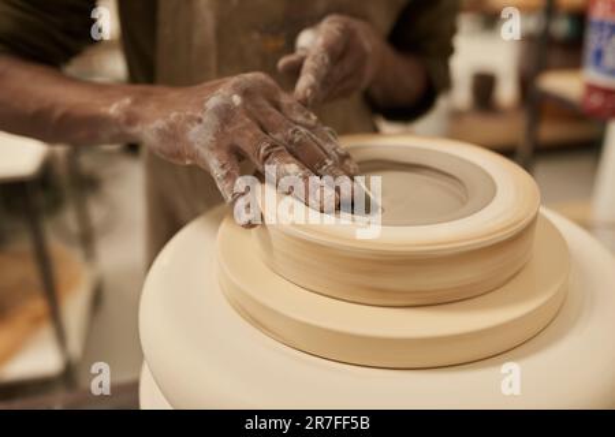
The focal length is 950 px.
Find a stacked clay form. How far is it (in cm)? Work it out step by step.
Location: (414, 264)
Edges: (223, 291), (562, 239)
Size in pixels = sqrt((562 - 223)^2 + (291 - 239)^2) = 343 px
Real size: about 27.1 cm
Depth = focal length * real size / size in pixels = 950 * 27.1 / 343 = 75.1 cm
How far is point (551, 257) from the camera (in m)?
0.818
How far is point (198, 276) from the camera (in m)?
0.838
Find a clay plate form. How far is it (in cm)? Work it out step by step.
Location: (395, 322)
Edges: (231, 303), (556, 312)
Size in pixels = sqrt((556 - 231)^2 + (312 - 303)^2) = 325 px
Real size: about 25.4 cm
Depth = focal length * real size / size in pixels = 950 * 25.4 / 325 = 74.2 cm
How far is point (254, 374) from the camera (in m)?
0.725
